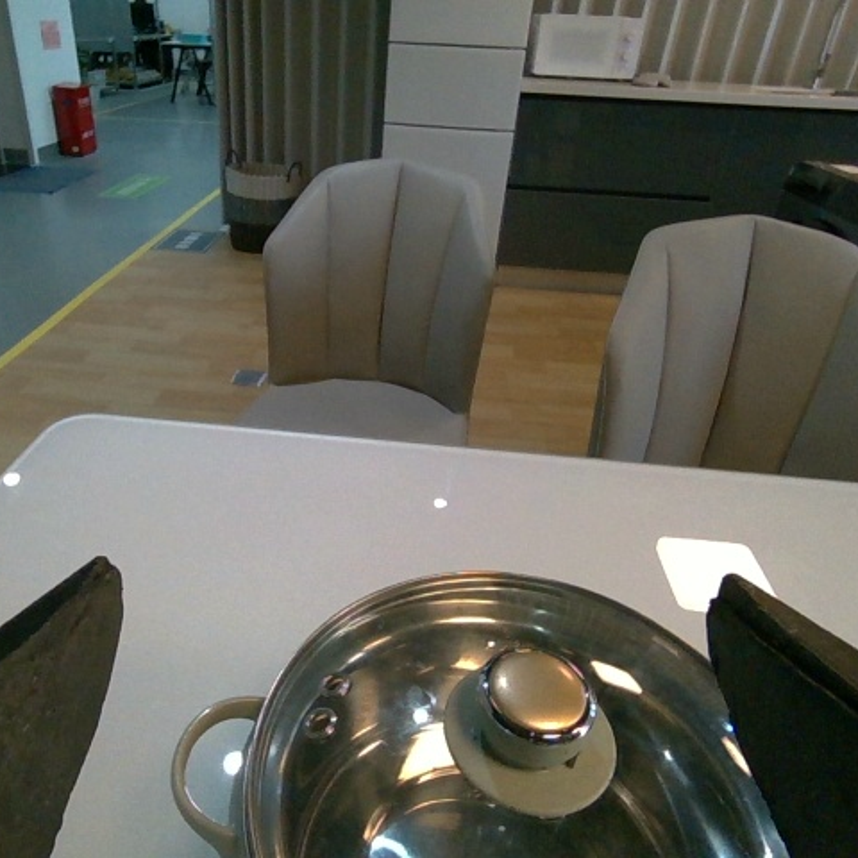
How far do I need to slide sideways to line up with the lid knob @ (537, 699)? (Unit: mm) My estimate is 65mm to the right.
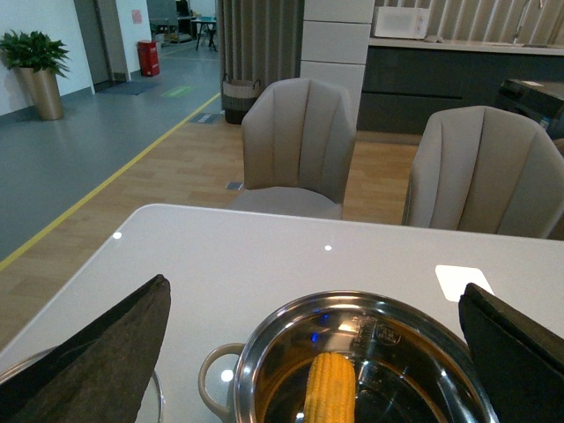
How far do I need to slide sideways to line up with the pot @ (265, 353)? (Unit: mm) My estimate is 24mm to the left.
